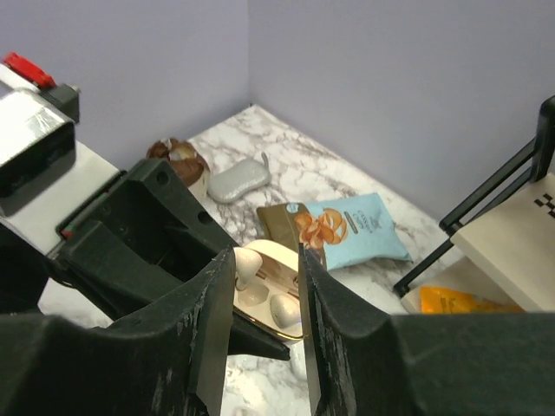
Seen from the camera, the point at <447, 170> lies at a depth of 0.696 m.
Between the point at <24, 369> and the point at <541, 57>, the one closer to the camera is the point at <24, 369>.
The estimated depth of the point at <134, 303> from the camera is 0.168 m.
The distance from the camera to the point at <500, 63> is 0.531 m.
